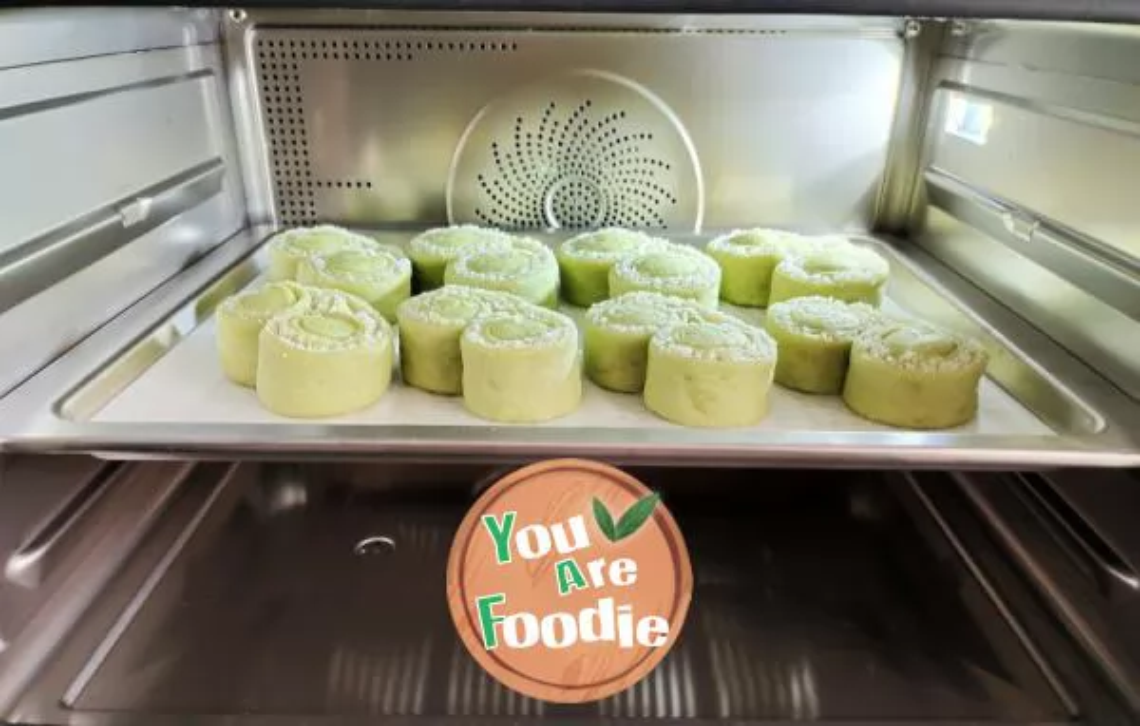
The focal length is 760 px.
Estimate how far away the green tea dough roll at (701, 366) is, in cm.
29.1
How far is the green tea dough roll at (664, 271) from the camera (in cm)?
37.7
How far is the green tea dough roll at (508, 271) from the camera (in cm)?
37.7
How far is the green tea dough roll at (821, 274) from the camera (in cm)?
37.8
